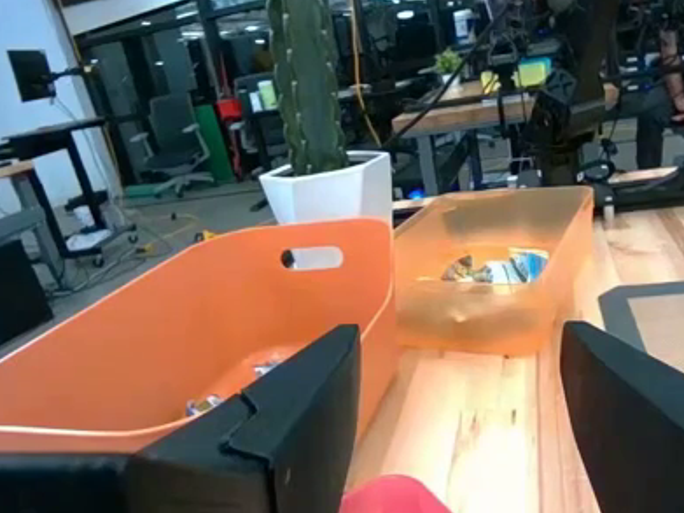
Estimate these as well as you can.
quick q: the surface at column 298, row 102 under 1000 mm from the cam? (Y/N)
Y
Depth estimate for the surface at column 289, row 217, please. In millimeters, please. Answer in a sentence.
The camera is 617 mm from the surface at column 289, row 217.
the depth at the surface at column 219, row 107 in millimeters? Tell me briefly.
Close to 4778 mm.
what depth is the surface at column 616, row 191 at
In millimeters, please. Answer in a sentence.
The depth is 684 mm.
Tell me which of the surface at column 88, row 252 and the surface at column 198, row 7 sits nearer to the lens. Answer in a sentence.
The surface at column 88, row 252 is closer to the camera.
